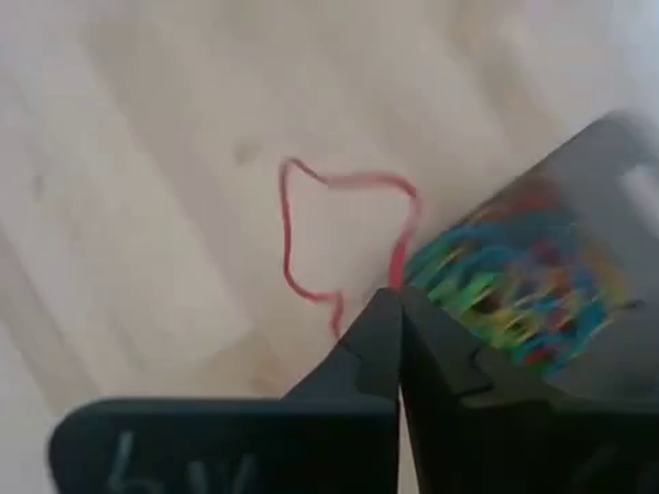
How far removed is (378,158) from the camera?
30.7 cm

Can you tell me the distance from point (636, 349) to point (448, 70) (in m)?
0.246

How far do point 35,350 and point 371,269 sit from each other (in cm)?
20.2

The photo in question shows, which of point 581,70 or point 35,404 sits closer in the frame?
point 35,404

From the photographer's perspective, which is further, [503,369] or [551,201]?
[551,201]

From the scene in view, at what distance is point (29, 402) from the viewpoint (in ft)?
0.829

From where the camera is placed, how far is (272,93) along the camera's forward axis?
0.303m

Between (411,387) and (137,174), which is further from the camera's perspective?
(137,174)

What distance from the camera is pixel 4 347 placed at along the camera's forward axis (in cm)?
25.5

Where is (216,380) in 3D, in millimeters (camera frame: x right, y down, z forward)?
(-67, 80, 269)

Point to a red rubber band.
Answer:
(321, 235)

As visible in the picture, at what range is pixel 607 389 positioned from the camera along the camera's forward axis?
0.995ft

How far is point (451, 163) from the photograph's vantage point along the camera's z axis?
1.034ft

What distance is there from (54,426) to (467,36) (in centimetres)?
37.7

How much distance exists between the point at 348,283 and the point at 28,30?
0.256 metres

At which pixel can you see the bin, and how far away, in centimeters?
(570,261), 27.6 centimeters

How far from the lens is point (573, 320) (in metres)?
0.272

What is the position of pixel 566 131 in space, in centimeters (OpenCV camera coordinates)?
(18.3, -9.0, 33.5)

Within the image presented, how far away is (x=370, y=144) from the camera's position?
0.308 meters
